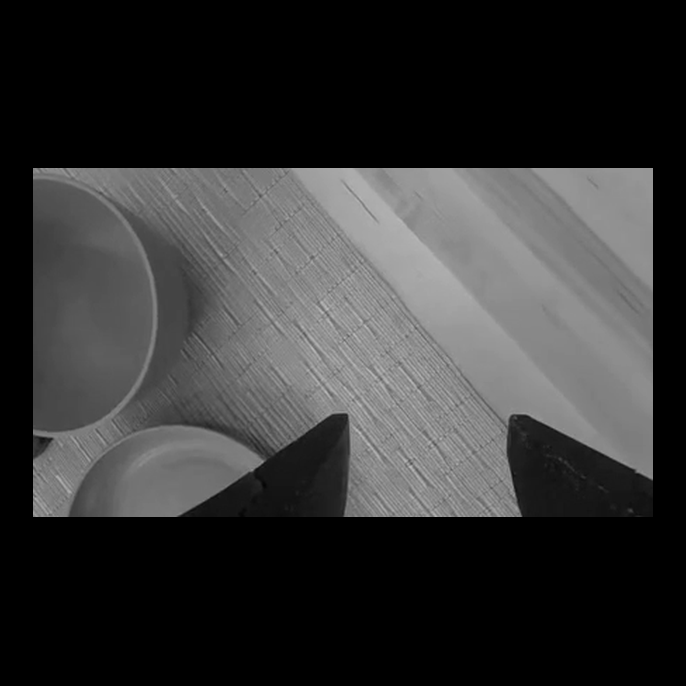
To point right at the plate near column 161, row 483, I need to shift 179 mm left and 149 mm down.
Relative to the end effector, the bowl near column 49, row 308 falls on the left.
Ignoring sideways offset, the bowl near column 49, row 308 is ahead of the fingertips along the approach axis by 206 mm.
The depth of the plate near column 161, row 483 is 335 mm.
